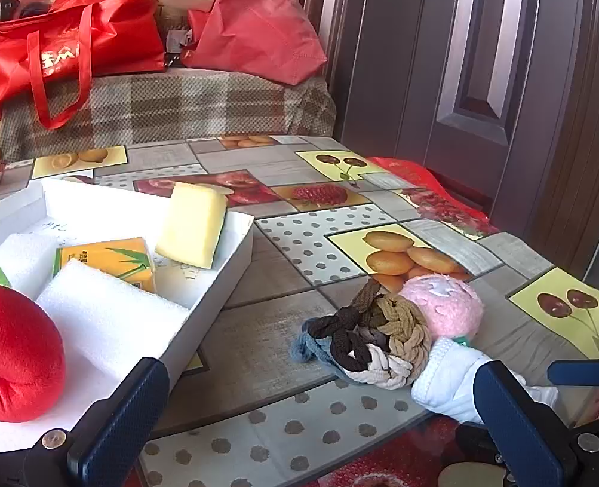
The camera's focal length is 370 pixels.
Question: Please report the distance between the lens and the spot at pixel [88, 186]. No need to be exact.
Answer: Estimated at 31 centimetres.

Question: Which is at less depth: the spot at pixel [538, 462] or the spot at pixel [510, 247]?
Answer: The spot at pixel [538, 462].

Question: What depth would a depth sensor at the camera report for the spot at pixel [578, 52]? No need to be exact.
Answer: It's 36 centimetres away.

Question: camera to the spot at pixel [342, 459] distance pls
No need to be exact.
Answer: It's 16 centimetres away.

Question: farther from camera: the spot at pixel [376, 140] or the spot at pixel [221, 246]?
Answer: The spot at pixel [376, 140] is the farther one.

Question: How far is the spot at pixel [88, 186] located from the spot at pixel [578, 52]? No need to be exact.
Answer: It's about 64 centimetres.

